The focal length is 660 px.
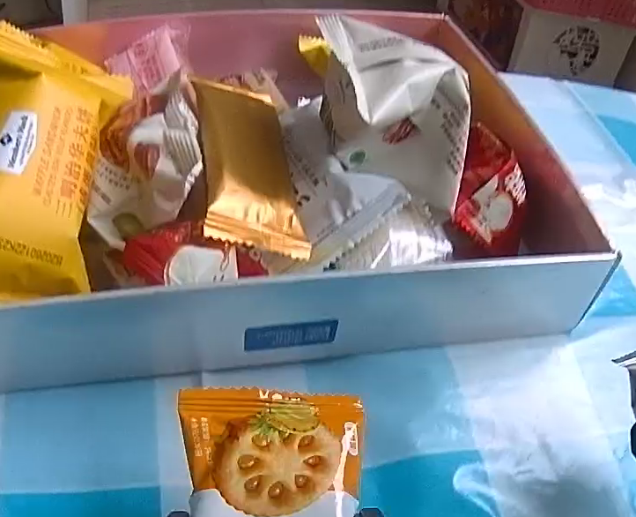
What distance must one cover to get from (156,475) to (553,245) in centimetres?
18.5

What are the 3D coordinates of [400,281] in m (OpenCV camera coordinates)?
(0.027, 0.007, 0.215)

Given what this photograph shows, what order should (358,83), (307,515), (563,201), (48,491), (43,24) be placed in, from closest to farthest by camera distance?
(307,515) < (48,491) < (358,83) < (563,201) < (43,24)

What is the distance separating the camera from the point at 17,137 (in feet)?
0.655

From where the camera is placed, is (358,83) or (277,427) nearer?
(277,427)

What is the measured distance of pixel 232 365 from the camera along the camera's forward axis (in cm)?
22.7

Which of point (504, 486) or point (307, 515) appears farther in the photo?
point (504, 486)

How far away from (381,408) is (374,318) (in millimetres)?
32

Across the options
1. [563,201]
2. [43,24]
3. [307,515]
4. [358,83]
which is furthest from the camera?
[43,24]

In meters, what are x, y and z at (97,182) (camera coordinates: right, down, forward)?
(-0.080, -0.030, 0.232)

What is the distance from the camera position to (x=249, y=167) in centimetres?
24.1

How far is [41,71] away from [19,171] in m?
0.042

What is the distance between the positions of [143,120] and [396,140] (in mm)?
98

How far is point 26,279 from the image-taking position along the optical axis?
0.201m

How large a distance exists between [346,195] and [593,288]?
10.2cm

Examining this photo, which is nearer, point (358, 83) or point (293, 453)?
point (293, 453)

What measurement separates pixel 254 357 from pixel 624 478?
144 mm

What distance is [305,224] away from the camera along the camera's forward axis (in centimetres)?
25.4

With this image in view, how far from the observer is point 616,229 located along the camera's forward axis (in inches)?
12.55

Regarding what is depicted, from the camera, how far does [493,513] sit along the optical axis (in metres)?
0.201

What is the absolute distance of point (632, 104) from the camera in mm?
434

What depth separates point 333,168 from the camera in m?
0.254

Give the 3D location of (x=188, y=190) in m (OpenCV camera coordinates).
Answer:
(-0.047, -0.026, 0.238)
